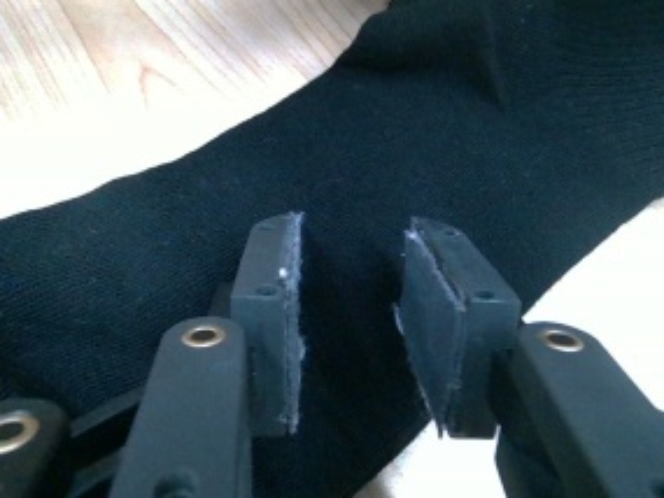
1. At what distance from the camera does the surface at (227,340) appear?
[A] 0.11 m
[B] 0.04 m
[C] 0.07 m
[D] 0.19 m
[C]
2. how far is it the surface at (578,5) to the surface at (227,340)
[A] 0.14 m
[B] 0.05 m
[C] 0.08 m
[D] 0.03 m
[A]
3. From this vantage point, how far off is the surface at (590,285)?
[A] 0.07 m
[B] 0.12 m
[B]
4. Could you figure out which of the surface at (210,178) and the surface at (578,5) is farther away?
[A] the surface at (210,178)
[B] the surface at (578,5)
[B]
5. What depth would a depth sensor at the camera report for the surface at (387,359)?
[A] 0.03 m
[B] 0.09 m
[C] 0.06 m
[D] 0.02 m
[B]
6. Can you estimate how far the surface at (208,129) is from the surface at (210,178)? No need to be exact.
0.03 m
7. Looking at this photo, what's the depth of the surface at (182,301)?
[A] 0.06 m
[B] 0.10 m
[B]
